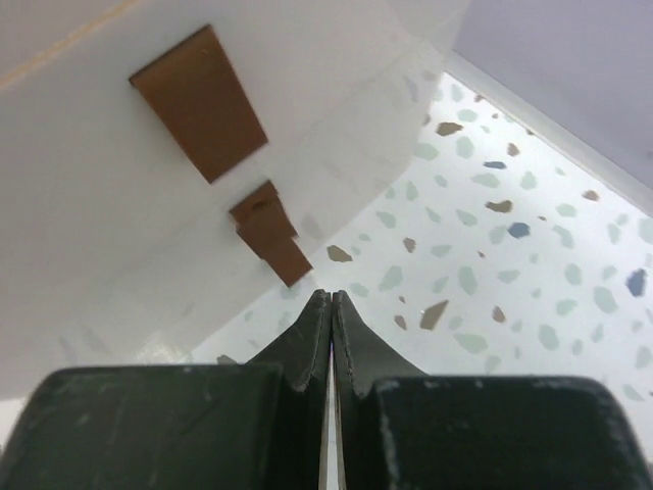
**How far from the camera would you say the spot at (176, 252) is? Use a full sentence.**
The range from the camera to the spot at (176, 252) is 0.148m.

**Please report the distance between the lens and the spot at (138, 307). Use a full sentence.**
Looking through the camera, the spot at (138, 307) is about 0.163m away.

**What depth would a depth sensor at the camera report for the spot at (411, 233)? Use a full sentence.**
From the lens, the spot at (411, 233) is about 0.295m away.

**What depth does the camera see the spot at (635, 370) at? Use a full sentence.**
Measured from the camera, the spot at (635, 370) is 0.270m away.

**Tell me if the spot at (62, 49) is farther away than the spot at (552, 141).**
no

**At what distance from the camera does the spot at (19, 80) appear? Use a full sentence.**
The z-distance from the camera to the spot at (19, 80) is 0.066m.

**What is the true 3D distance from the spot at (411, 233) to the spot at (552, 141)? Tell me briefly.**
Straight-line distance, the spot at (411, 233) to the spot at (552, 141): 0.142m.

